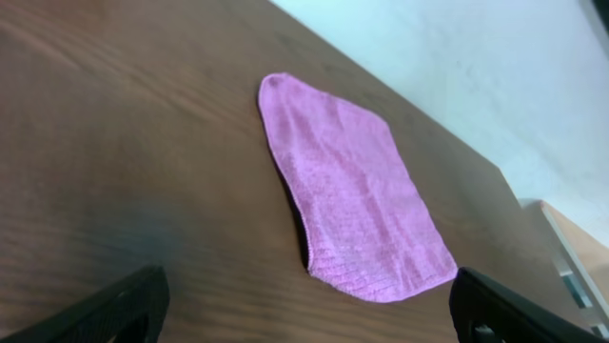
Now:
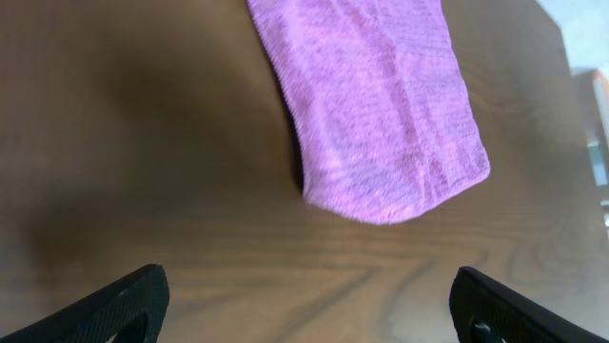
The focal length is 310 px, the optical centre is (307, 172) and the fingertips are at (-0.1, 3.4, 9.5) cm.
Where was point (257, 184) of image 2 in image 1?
[276, 257]
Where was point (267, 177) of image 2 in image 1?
[283, 253]
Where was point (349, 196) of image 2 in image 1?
[342, 270]
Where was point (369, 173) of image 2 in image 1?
[356, 259]
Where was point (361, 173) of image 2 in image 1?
[349, 258]
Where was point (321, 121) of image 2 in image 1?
[318, 218]
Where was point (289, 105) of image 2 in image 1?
[297, 205]
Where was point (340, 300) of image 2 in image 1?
out of view
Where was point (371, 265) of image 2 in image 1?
[366, 338]
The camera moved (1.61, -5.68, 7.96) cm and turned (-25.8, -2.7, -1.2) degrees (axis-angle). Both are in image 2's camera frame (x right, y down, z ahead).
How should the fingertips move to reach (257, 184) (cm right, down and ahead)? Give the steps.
Match in image 1: (276, 257)
Lens distortion: small
Corrected for the turn = (276, 257) rotated by (25.8, 2.7, 1.2) degrees = (291, 114)
Shift in y = 114 - 184 = -70 px
Pixels from centre = 114 - 172 = -58 px
Depth = (focal length * move down - pixels from centre * move ahead) / shift = (310 * (-5.68) - (-58) * 7.96) / (-70) = (-1760.8 - (-461.68)) / (-70) = -1299.12 / (-70) = 18.6 cm
Right of the camera = (x - centre x) * depth / focal length = (257 - 307) * 18.6 / 310 = -3.0 cm
Down from the camera = (y - centre y) * depth / focal length = (184 - 172) * 18.6 / 310 = 0.7 cm
Offset = (right, down, depth) - fingertips = (-3.0, 0.7, 18.6) - (-0.1, 3.4, 9.5) = (-2.9, -2.7, 9.1) cm
Is that point where the fingertips would close? no
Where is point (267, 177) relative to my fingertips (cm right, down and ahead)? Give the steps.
Match in image 1: (283, 253)
Lens distortion: small
Corrected for the turn = (283, 253) rotated by (25.8, 2.7, 1.2) degrees = (298, 110)
Shift in y = 110 - 177 = -67 px
Pixels from centre = 110 - 172 = -62 px
Depth = (focal length * move down - pixels from centre * move ahead) / shift = (310 * (-5.68) - (-62) * 7.96) / (-67) = (-1760.8 - (-493.52)) / (-67) = -1267.28 / (-67) = 18.9 cm
Right of the camera = (x - centre x) * depth / focal length = (267 - 307) * 18.9 / 310 = -2.4 cm
Down from the camera = (y - centre y) * depth / focal length = (177 - 172) * 18.9 / 310 = 0.3 cm
Offset = (right, down, depth) - fingertips = (-2.4, 0.3, 18.9) - (-0.1, 3.4, 9.5) = (-2.3, -3.1, 9.4) cm
Is that point where the fingertips would close? no
